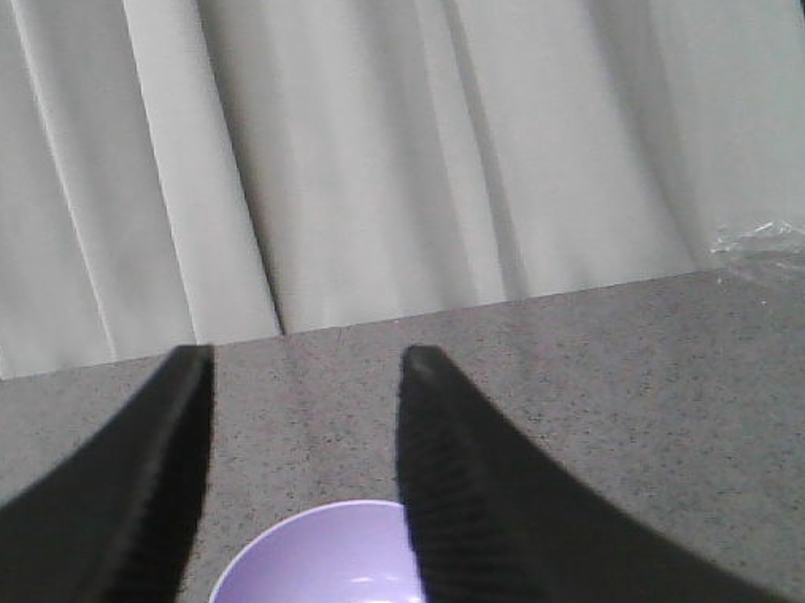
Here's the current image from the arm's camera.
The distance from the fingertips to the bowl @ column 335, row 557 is 13.9 inches.
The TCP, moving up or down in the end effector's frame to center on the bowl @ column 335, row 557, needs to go 10.4 inches down.
